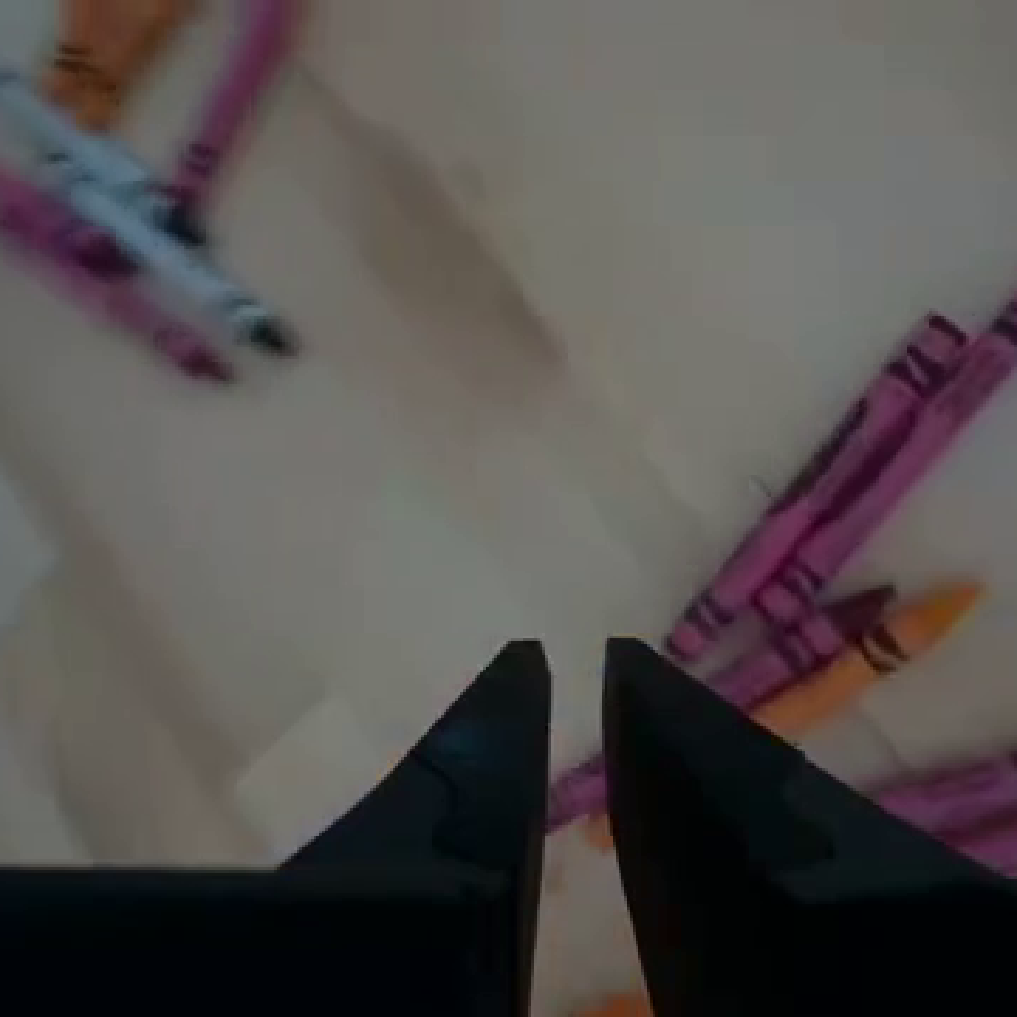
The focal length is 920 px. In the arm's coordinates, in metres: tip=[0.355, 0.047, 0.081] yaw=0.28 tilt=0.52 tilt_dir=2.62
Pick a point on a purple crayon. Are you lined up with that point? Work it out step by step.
Purple crayon: at (812, 639)
Spot straight below the gripper: (693, 605)
Gap right in the picture ≈ 0.023 m
Gap up in the picture ≈ -0.006 m
Picture right, in the arm's axes = (cos(yaw), sin(yaw)) = (cos(0.28), sin(0.28)) = (0.961, 0.276)
Picture up, in the arm's axes = (-sin(yaw), cos(yaw)) = (-0.276, 0.961)
Move = gap right × picture right + gap up × picture up = 0.023 × (0.961, 0.276) + (-0.006) × (-0.276, 0.961) = (0.024, 0.001) m
Goal = tip + move = (0.355, 0.047) + (0.024, 0.001) = (0.379, 0.048) m
Length of the move = √(0.024² + 0.001²) = 0.024 m
Lined up (within 0.02 m)? 0.024 ≥ 0.02, so no
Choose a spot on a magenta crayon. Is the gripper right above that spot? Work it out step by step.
Magenta crayon: at (913, 377)
Spot straight below the gripper: (693, 605)
Gap right in the picture ≈ 0.041 m
Gap up in the picture ≈ 0.046 m
Picture right, in the arm's axes = (cos(yaw), sin(yaw)) = (cos(0.28), sin(0.28)) = (0.961, 0.276)
Picture up, in the arm's axes = (-sin(yaw), cos(yaw)) = (-0.276, 0.961)
Move = gap right × picture right + gap up × picture up = 0.041 × (0.961, 0.276) + 0.046 × (-0.276, 0.961) = (0.027, 0.056) m
Goal = tip + move = (0.355, 0.047) + (0.027, 0.056) = (0.382, 0.103) m
Length of the move = √(0.027² + 0.056²) = 0.062 m
Lined up (within 0.02 m)? 0.062 ≥ 0.02, so no
